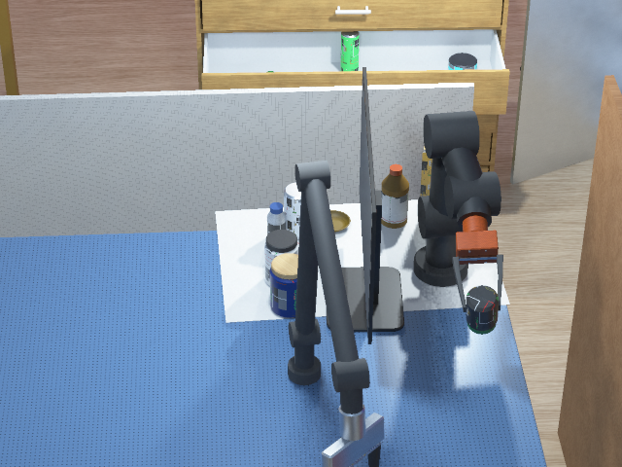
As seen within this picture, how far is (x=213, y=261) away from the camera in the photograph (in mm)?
3681

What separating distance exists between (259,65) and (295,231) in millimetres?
1187

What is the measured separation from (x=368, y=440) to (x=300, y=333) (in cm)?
42.6

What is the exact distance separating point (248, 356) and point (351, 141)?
843 millimetres

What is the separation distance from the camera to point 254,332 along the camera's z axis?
11.420ft

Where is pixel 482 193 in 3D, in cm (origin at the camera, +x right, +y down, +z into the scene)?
(36.1, -8.5, 338.0)

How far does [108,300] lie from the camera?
356.6 centimetres

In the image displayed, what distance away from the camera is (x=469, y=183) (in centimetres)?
338.4

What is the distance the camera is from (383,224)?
12.437ft

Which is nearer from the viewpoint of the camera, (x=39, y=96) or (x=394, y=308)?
(x=394, y=308)

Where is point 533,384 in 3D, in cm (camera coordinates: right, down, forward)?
(61.0, 41.5, 440.8)

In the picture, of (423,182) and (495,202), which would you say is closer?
(495,202)

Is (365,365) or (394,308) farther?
(394,308)

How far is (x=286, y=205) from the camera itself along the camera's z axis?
3.701 m

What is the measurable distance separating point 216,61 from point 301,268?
1783 mm

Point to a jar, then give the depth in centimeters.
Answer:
(482, 309), 320.2 centimeters

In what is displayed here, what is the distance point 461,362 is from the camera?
340.5 centimetres

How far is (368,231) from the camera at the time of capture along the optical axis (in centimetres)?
323.2
